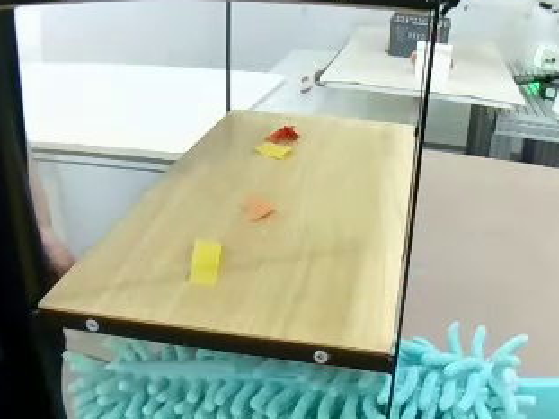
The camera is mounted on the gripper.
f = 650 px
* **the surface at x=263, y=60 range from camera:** 350.4 cm
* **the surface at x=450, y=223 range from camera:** 82.5 cm
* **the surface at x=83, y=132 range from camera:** 115.0 cm
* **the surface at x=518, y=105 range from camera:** 173.0 cm
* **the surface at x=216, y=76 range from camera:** 153.4 cm
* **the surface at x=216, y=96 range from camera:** 137.1 cm
